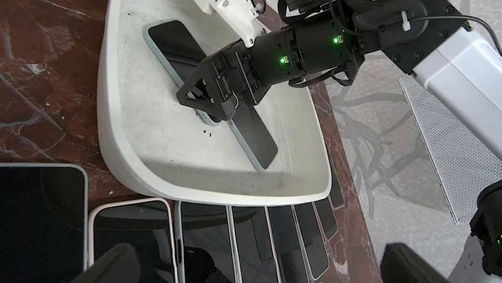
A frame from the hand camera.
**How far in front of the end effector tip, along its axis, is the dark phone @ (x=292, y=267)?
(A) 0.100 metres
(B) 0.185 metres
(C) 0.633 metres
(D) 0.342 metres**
B

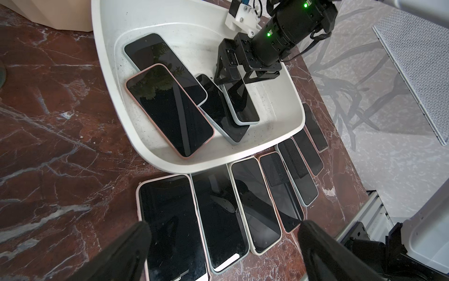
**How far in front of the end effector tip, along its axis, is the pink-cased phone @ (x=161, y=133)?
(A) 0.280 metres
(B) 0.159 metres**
B

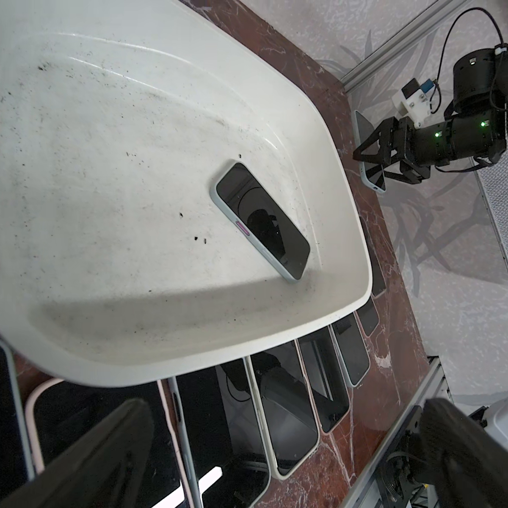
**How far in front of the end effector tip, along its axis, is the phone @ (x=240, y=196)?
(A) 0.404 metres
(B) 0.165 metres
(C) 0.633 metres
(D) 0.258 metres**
D

